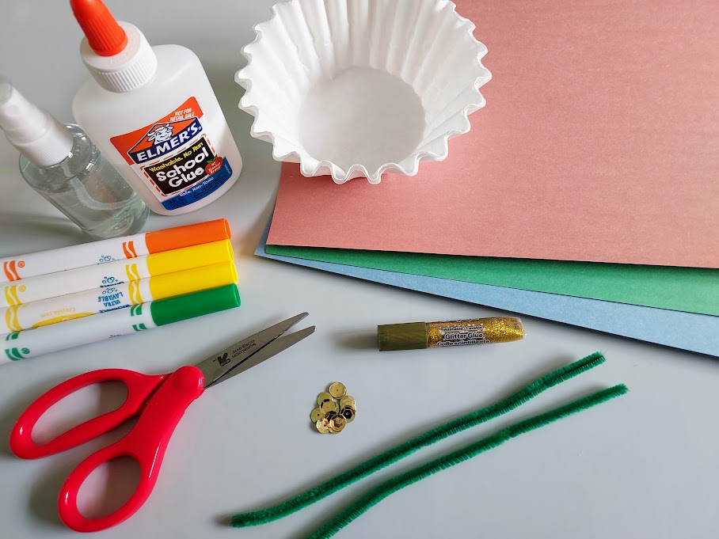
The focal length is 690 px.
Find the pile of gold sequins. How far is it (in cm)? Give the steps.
Position in the image: (333, 409)
Edges: (322, 433), (344, 384)
Size in pixels = √((344 - 322)² + (433 - 384)²) = 54 px
Physical size ≈ 2.8 cm
Distance = focal length · physical size / size in pixels = 690 · 2.8 / 54 = 35.8 cm
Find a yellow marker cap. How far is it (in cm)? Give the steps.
Position in the image: (192, 280)
Edges: (150, 290), (237, 271)
Size in pixels = √((237 - 150)² + (290 - 271)²) = 89 px
Physical size ≈ 4.9 cm
Distance = focal length · physical size / size in pixels = 690 · 4.9 / 89 = 38.0 cm
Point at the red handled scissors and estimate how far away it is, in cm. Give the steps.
Position in the image: (150, 422)
Edges: (22, 457), (305, 315)
Size in pixels = √((305 - 22)² + (457 - 315)²) = 317 px
Physical size ≈ 16.4 cm
Distance = focal length · physical size / size in pixels = 690 · 16.4 / 317 = 35.7 cm
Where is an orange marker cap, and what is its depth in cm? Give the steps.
Position in the image: (188, 236)
Edges: (145, 243), (229, 228)
Size in pixels = √((229 - 145)² + (243 - 228)²) = 85 px
Physical size ≈ 4.8 cm
Distance = focal length · physical size / size in pixels = 690 · 4.8 / 85 = 39.0 cm
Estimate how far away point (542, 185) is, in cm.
41.4
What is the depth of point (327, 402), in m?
0.367
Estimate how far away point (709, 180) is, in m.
0.410
